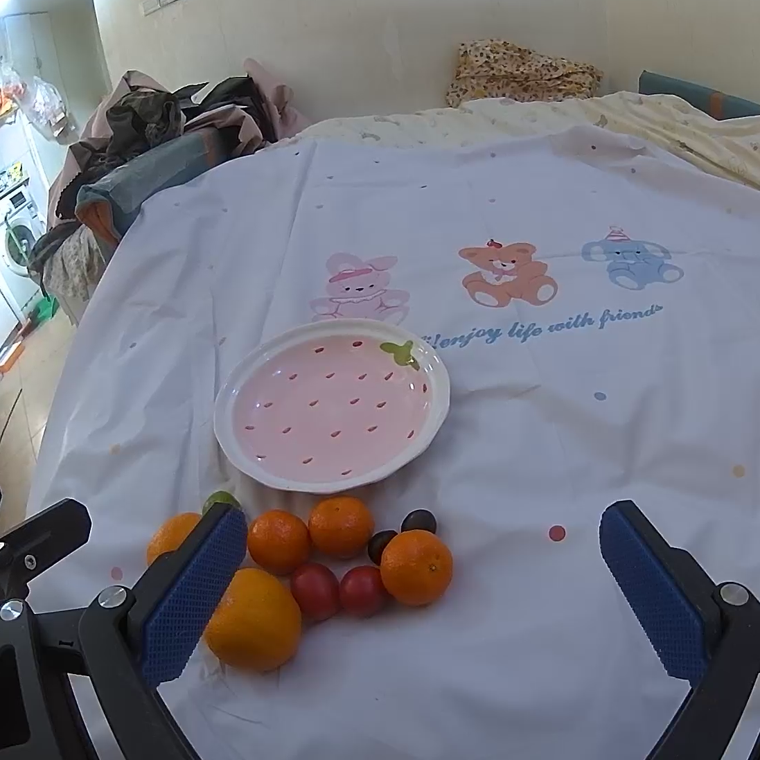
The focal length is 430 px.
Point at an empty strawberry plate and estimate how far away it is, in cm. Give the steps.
Pixel: (330, 408)
Endpoints: (216, 435), (448, 377)
Size in the image = sqrt((448 - 216)**2 + (435 - 377)**2) = 239 px
True size ~ 19.8 cm
Distance from the camera = focal length * true size / size in the image = 430 * 19.8 / 239 = 35.6 cm
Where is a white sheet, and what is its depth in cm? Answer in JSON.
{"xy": [580, 449], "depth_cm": 29.9}
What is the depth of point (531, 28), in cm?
122.1
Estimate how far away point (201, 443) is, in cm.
33.2
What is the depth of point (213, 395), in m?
0.373
